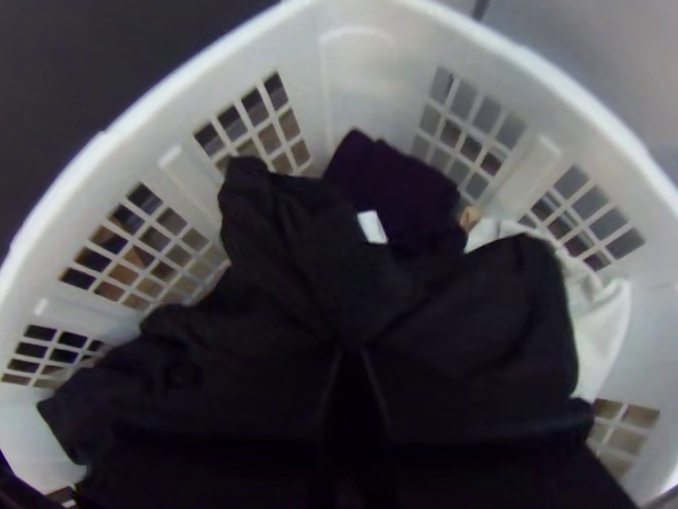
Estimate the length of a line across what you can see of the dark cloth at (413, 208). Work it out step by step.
Actual size ~ 12.9 cm
Opposite edges: (330, 163), (465, 237)
Size in the image = sqrt((465 - 330)**2 + (237 - 163)**2) = 154 px
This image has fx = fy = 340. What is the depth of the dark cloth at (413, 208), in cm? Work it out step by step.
Depth = focal length * actual size / size in the image = 340 * 12.9 / 154 = 28.5 cm
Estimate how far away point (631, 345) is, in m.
0.198
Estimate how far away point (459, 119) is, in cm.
25.2
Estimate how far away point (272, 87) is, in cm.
24.2
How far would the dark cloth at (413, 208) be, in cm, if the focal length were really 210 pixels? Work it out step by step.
Depth = focal length * actual size / size in the image = 210 * 12.9 / 154 = 17.6 cm
